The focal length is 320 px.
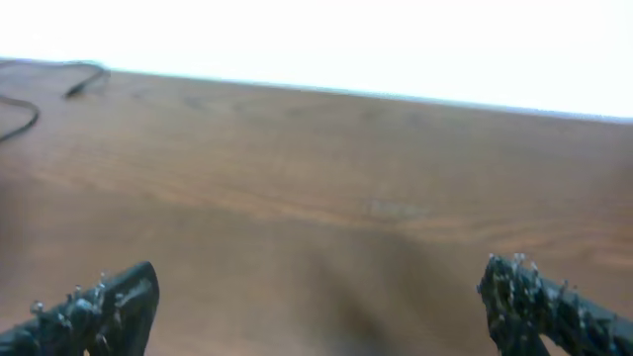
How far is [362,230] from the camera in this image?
39.7cm

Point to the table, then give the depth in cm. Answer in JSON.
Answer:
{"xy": [386, 158], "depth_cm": 50.0}

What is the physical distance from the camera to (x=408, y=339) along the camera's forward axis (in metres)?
0.30

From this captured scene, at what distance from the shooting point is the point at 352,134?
543 millimetres

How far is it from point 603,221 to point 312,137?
420 millimetres

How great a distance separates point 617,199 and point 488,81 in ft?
0.91

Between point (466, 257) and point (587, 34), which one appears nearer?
point (466, 257)

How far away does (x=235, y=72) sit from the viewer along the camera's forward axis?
671mm

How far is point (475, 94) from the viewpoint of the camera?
62.0 centimetres

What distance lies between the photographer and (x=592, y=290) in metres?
0.35

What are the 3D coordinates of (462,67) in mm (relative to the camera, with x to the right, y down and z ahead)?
(275, -201, 590)

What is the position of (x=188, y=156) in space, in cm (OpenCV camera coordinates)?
(-19.1, -3.0, 49.0)

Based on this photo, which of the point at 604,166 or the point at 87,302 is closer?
the point at 87,302

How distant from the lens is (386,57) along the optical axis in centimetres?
60.0

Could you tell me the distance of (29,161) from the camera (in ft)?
1.55

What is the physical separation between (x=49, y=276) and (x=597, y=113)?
89.5 cm

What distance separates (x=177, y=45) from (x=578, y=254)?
74.6 centimetres

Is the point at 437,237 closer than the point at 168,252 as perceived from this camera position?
No
